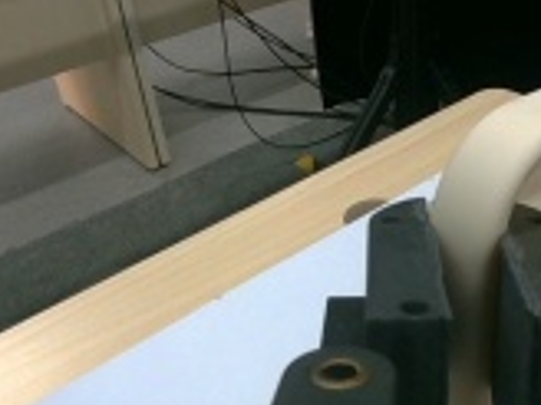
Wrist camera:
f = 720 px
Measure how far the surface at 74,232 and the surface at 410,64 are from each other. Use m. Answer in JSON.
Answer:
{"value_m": 0.88}
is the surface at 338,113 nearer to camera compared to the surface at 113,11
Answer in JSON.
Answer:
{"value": false}
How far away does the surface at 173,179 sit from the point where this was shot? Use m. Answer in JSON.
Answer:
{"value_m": 1.91}
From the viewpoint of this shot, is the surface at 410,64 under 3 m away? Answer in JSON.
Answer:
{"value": true}
